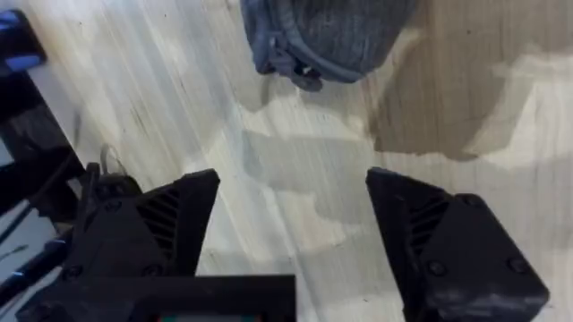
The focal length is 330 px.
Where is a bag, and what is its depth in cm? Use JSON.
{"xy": [319, 39], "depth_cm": 13.5}
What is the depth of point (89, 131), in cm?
32.7
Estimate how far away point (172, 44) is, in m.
0.242
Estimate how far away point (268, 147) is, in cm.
25.5
